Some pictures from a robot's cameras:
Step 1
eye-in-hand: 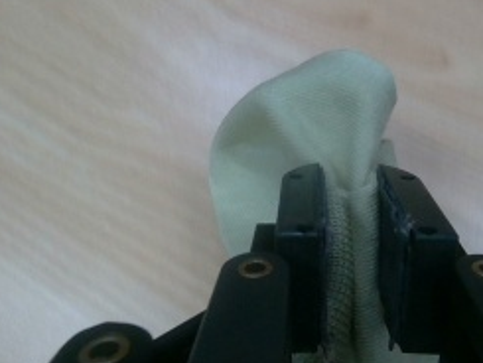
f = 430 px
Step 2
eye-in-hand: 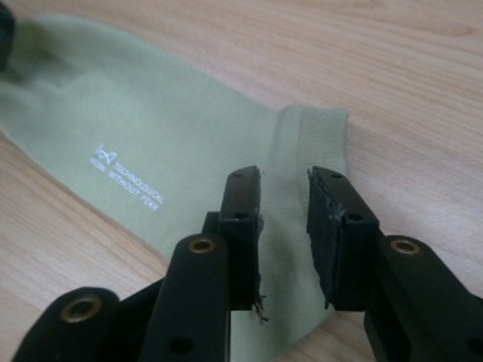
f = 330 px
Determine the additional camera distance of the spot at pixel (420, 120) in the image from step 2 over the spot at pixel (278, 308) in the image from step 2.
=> ~42 mm
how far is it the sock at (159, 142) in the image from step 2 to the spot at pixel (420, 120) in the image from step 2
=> ~122 mm
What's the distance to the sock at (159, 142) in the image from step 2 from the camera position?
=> ~156 mm
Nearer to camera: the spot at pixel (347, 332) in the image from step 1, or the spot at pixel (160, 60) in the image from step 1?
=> The spot at pixel (347, 332) in the image from step 1
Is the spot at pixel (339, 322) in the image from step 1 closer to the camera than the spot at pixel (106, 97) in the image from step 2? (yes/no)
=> Yes
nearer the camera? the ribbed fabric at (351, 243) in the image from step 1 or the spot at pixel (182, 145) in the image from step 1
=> The ribbed fabric at (351, 243) in the image from step 1
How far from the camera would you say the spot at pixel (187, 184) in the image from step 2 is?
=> ~140 mm
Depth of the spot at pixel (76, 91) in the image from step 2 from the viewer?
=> ~174 mm
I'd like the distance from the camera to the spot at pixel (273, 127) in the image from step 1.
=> ~100 mm
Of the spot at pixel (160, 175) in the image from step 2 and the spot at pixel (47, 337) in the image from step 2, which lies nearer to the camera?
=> The spot at pixel (47, 337) in the image from step 2
